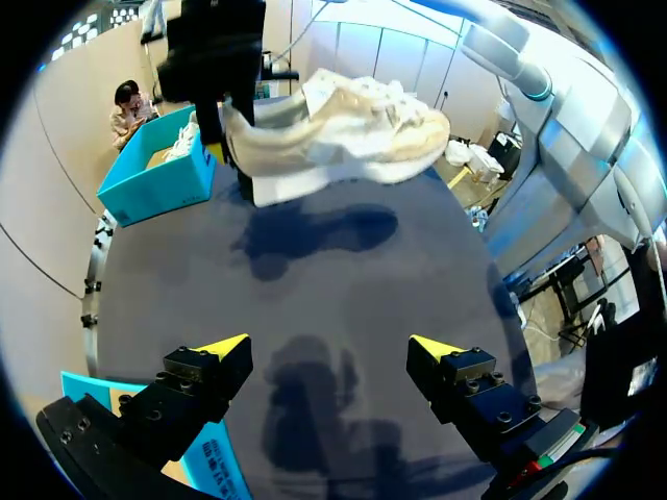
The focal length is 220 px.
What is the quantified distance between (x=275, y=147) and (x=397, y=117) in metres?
0.132

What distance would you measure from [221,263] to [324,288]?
20.3 cm

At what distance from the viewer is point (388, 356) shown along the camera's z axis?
0.326 meters

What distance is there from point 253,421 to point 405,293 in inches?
13.53

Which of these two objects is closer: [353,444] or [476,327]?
[353,444]

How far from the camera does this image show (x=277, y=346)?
1.054 feet

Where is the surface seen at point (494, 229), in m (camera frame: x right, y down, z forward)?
(0.654, -0.103, 0.703)

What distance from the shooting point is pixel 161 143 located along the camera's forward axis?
549 mm

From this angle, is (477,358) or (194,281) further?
(194,281)

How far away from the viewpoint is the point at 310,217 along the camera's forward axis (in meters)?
0.455

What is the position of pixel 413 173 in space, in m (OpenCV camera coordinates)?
(0.098, -0.098, 0.238)

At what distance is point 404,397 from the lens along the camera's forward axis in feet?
0.954

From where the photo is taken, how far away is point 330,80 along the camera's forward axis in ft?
0.604

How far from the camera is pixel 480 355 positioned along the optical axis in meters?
0.070

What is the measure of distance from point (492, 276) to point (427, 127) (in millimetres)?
392

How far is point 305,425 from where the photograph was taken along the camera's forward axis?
0.853 feet

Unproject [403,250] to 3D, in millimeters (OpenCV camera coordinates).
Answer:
(148, -10, 433)

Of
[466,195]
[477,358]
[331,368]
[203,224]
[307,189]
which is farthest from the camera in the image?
[466,195]

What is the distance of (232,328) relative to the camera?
327 mm

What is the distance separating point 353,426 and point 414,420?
103 mm

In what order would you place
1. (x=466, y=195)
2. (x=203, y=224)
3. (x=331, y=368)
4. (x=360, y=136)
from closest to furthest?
(x=360, y=136) < (x=331, y=368) < (x=203, y=224) < (x=466, y=195)

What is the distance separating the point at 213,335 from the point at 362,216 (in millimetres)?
377
